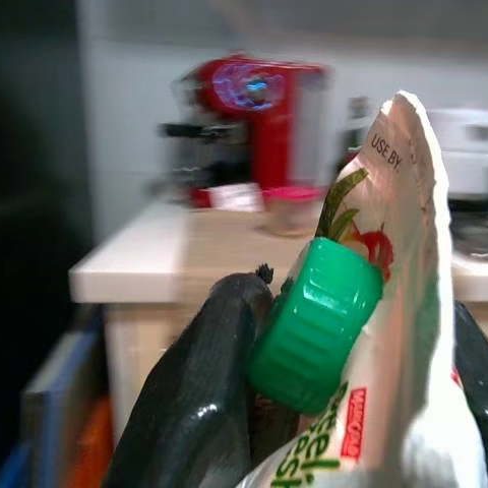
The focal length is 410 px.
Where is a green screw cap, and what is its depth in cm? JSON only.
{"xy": [323, 305], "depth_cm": 6.6}
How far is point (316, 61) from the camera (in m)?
0.90
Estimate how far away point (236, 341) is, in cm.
6.4
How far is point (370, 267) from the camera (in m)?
0.07
